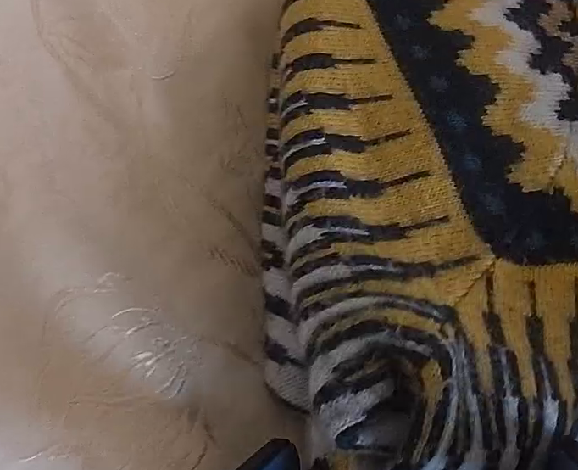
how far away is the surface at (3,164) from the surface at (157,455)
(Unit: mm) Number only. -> 91
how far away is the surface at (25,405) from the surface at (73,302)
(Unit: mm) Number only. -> 29
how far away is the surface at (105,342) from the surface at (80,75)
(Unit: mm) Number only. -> 82
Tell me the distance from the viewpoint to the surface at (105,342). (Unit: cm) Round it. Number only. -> 16
